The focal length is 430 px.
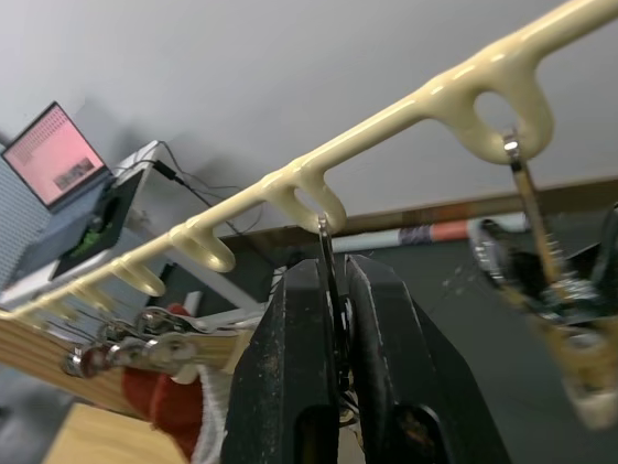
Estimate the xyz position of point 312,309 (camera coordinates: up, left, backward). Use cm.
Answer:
(-1.3, -0.1, -7.5)

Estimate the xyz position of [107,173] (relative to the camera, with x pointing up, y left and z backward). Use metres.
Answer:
(0.157, 0.544, -1.142)

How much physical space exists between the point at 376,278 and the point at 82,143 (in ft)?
4.041

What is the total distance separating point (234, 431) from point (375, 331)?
2.7 centimetres

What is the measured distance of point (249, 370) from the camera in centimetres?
6.8

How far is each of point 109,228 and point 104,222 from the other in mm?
27

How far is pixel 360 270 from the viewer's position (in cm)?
8.8

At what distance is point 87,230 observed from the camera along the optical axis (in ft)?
3.344

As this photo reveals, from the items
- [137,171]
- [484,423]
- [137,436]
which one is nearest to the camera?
[484,423]

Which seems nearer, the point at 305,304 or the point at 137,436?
the point at 305,304

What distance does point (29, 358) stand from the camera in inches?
17.08

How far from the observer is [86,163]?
1152 millimetres

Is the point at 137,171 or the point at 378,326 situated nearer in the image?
the point at 378,326

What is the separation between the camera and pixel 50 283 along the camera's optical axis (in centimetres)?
99.3

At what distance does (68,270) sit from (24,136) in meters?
0.489

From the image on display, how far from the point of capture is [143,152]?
42.25 inches

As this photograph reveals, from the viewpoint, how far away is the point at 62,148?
3.786 feet

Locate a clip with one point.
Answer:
(324, 252)
